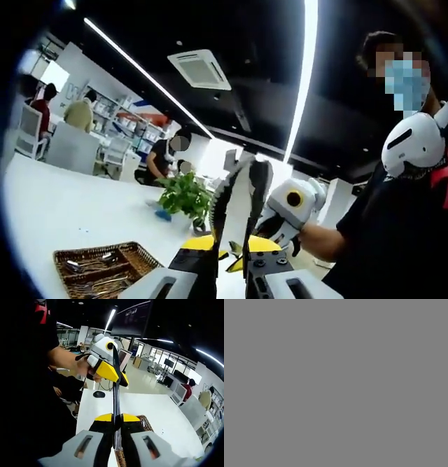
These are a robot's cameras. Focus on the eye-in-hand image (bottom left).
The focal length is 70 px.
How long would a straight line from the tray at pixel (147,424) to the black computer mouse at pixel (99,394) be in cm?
Best guess: 44.2 centimetres.
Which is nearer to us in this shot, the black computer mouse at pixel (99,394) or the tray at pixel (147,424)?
The tray sits closer.
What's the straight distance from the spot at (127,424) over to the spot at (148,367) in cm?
I get 621.1 centimetres.
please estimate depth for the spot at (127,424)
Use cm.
I'd estimate 7.4 centimetres.
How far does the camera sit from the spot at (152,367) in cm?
About 571.4 centimetres.
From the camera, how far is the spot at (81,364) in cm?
Estimated at 22.2 centimetres.
